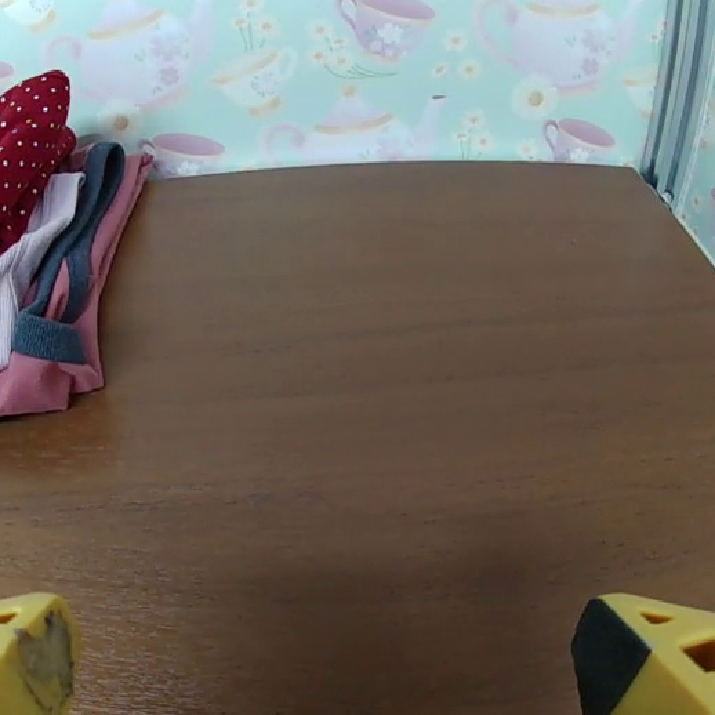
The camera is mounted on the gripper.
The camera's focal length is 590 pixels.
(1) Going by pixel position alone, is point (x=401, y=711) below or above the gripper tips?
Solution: below
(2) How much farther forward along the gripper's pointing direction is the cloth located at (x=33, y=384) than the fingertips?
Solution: 0.128 m
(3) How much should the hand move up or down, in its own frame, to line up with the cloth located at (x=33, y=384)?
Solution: down by 0.034 m
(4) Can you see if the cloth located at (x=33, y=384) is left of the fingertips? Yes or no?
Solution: yes
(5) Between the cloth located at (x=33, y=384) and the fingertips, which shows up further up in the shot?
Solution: the cloth located at (x=33, y=384)
